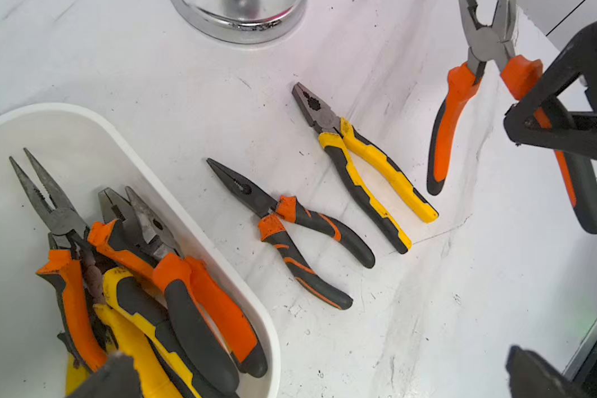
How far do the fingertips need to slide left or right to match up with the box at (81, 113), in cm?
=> Estimate: 15.4 cm left.
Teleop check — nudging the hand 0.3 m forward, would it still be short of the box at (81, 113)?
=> no
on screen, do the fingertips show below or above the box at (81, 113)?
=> In the photo, the fingertips are below the box at (81, 113).
